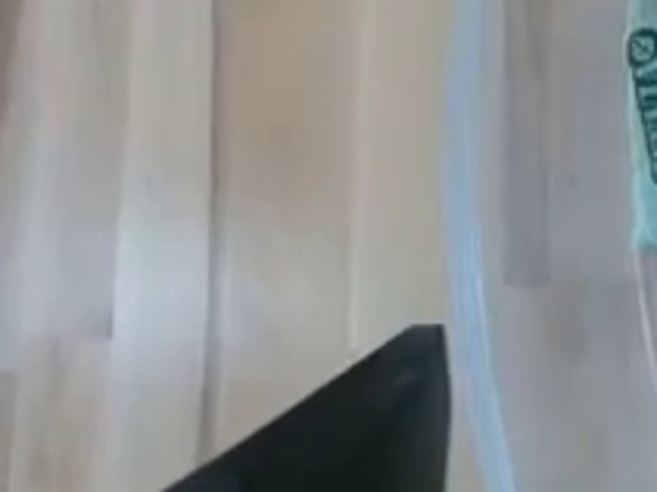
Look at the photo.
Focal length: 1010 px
The spot at pixel 527,281 or the spot at pixel 297,26: which one is farther away from the camera?
The spot at pixel 297,26, I'd say.
Along the viewing direction, how far away is the spot at pixel 347,216 in millimetres?
I'd estimate 255 mm.
If you stretched a string from the spot at pixel 356,281 straight to the spot at pixel 297,26, how long would it be in millimetres?
Just about 72 mm.
Estimate the real-world distance between the spot at pixel 642,238 and the spot at pixel 527,281. In millimetres, please.
Straight line: 36 mm.
